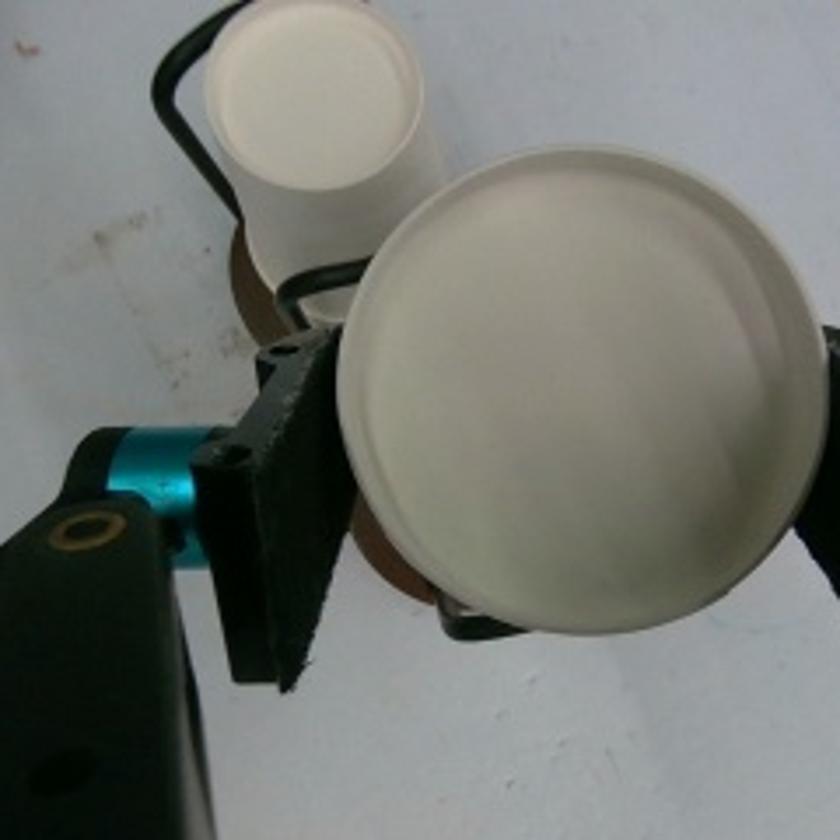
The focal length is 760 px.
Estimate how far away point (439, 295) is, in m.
0.098
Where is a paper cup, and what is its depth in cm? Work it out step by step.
Pixel: (316, 96)
Edge pixels: (221, 160), (421, 96)
Size in pixels = sqrt((421 - 221)^2 + (160 - 96)^2) = 210 px
Actual size: about 5.2 cm
Depth = focal length * actual size / size in pixels = 760 * 5.2 / 210 = 18.8 cm
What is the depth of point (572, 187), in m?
0.097
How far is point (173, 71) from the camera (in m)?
0.208
